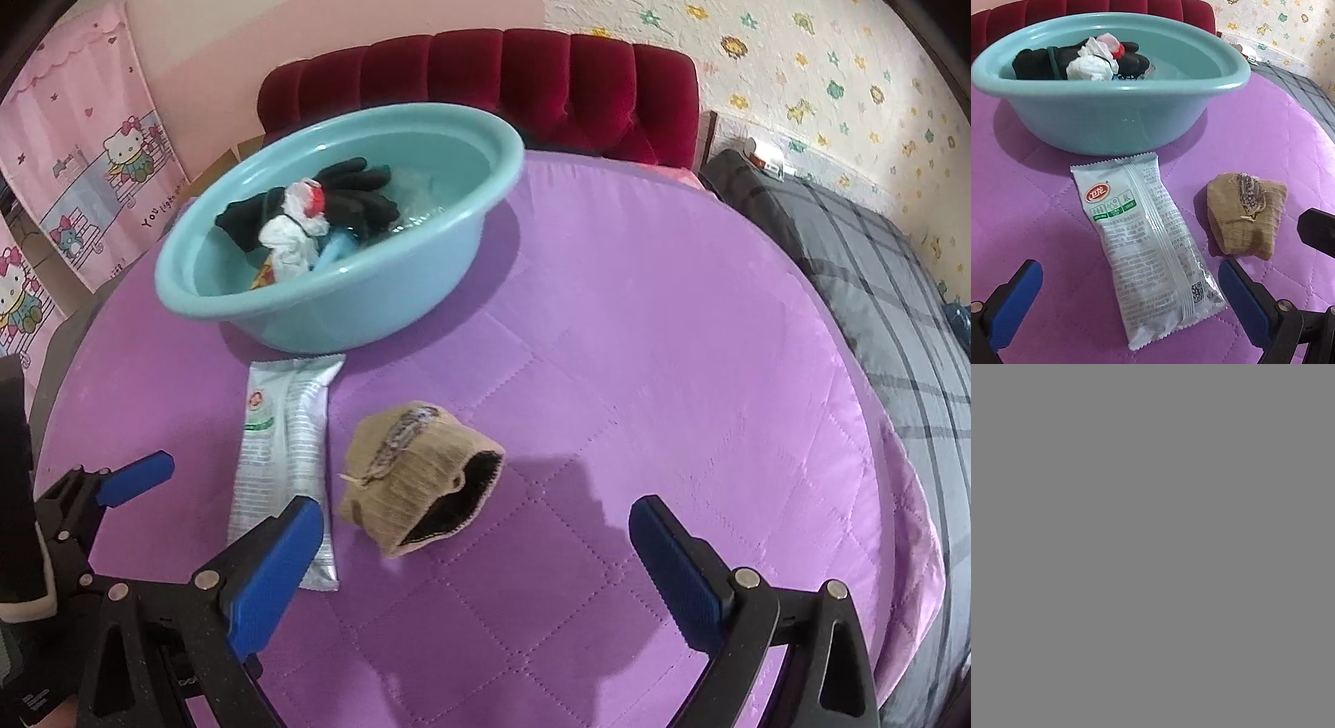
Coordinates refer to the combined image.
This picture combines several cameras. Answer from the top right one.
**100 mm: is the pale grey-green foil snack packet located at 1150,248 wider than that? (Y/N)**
N

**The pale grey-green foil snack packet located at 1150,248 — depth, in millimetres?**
123 mm

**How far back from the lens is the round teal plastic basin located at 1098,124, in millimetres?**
117 mm

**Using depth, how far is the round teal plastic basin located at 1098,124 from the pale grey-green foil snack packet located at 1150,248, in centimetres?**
7.9 cm

